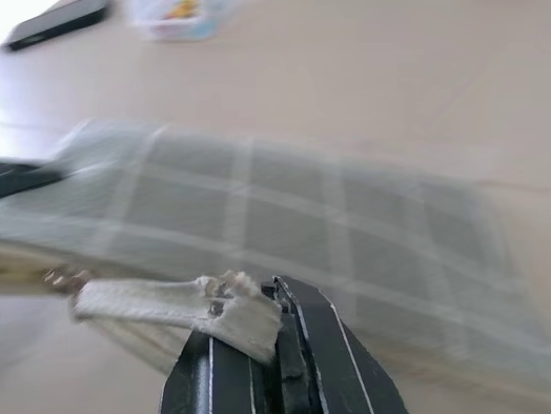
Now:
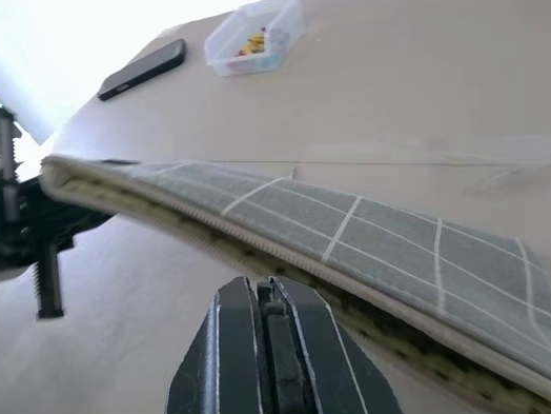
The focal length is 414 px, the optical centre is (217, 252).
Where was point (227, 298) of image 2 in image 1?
on the gripper
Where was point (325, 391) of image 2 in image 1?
on the gripper
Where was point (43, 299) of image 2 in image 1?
moved
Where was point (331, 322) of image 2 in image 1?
on the gripper
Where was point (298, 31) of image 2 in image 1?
out of view
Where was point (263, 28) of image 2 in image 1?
out of view
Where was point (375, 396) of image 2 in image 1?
on the gripper
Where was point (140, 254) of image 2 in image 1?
hidden
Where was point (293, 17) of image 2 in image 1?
out of view
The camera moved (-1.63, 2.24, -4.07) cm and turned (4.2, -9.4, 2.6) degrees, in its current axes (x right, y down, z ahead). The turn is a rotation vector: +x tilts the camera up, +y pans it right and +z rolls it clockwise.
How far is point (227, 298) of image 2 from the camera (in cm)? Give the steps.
Same point in image 1: it moves with the camera, so can't triangulate
Depth ≈ 7.9 cm
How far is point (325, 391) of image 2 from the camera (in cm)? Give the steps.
Same point in image 1: it moves with the camera, so can't triangulate
Depth ≈ 6.0 cm
